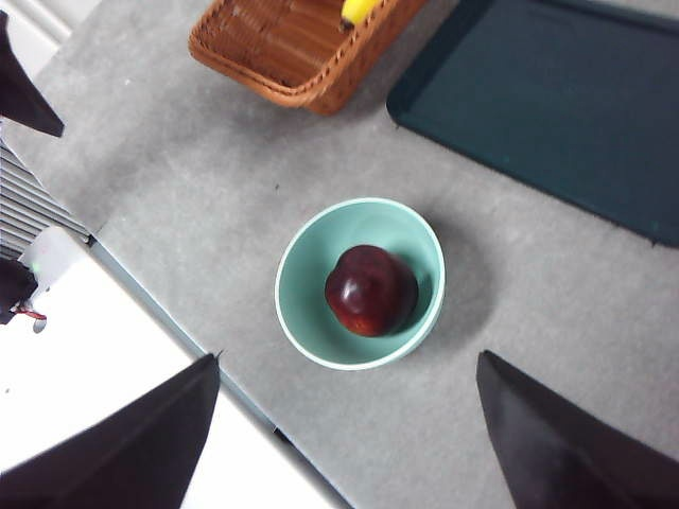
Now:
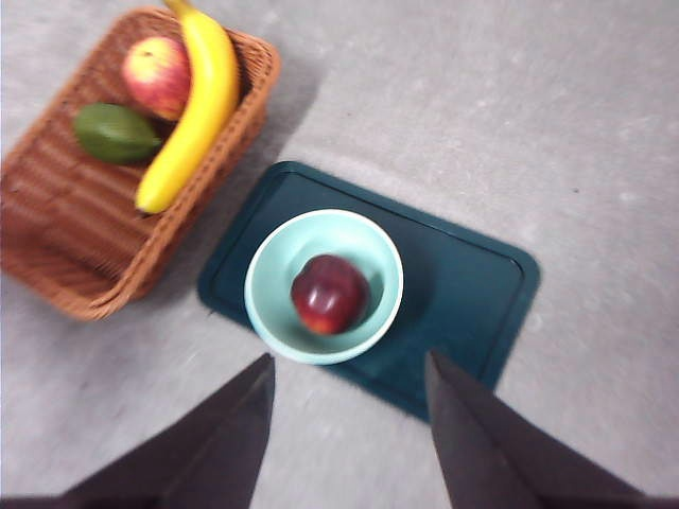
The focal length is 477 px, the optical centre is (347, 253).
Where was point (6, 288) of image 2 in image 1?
[217, 109]
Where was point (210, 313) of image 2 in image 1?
[397, 126]
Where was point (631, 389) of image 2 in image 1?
out of view
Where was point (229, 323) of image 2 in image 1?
[416, 136]
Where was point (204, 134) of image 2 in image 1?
out of view
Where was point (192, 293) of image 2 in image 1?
[381, 109]
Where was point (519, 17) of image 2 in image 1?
out of view
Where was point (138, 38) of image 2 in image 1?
out of view
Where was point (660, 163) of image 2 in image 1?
out of view
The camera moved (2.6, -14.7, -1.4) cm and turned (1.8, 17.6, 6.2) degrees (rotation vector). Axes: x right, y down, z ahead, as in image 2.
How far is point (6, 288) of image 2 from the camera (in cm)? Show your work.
In image 1: (217, 109)
Lens distortion: small
Without the rotation = (217, 109) rotated by (-1.8, -17.6, -6.2) degrees = (24, 130)
Parallax in y = 130 - 288 = -158 px
Pixels from centre = 130 - 253 = -123 px
Depth = (focal length * move down - pixels from centre * move ahead) / parallax = (477 * (-14.7) - (-123) * (-1.4)) / (-158) = (-7011.9 - 172.2) / (-158) = -7184.1 / (-158) = 45.5 cm
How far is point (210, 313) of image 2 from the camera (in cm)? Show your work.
In image 1: (397, 126)
Lens distortion: small
Without the rotation = (397, 126) rotated by (-1.8, -17.6, -6.2) degrees = (236, 143)
Parallax in y = 143 - 313 = -170 px
Pixels from centre = 143 - 253 = -110 px
Depth = (focal length * move down - pixels from centre * move ahead) / parallax = (477 * (-14.7) - (-110) * (-1.4)) / (-170) = (-7011.9 - 154) / (-170) = -7165.9 / (-170) = 42.2 cm
